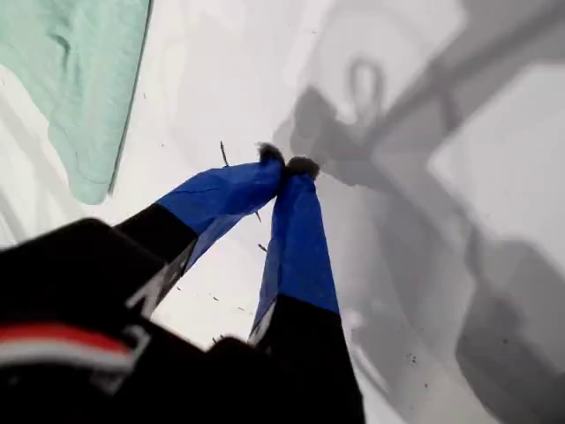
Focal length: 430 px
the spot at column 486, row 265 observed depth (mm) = 166
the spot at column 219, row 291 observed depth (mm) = 293
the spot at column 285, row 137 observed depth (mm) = 220
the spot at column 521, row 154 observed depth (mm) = 149
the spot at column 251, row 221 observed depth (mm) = 255
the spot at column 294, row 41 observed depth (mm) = 202
